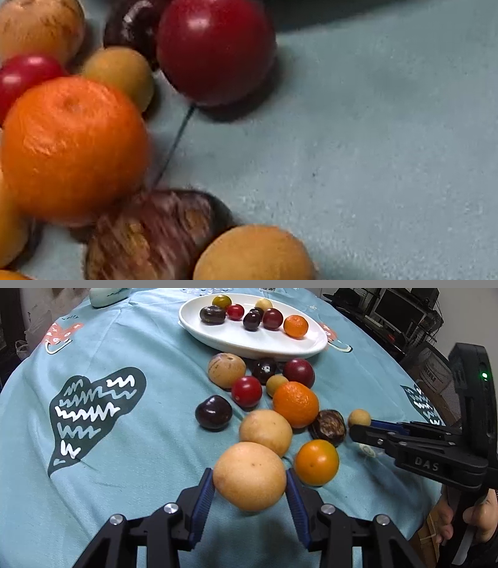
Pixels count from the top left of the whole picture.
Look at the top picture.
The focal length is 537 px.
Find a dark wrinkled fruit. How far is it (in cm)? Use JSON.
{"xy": [148, 255], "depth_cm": 13.4}
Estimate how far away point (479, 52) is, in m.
0.18
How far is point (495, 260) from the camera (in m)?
0.13
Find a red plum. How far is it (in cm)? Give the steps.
Location: (215, 45)
Edges: (162, 70), (268, 17)
Apparent span = √((268 - 162)² + (70 - 17)²) = 119 px
Real span ≈ 3.9 cm
Depth = focal length · real span / apparent span = 537 · 3.9 / 119 = 17.6 cm
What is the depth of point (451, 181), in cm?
15.2
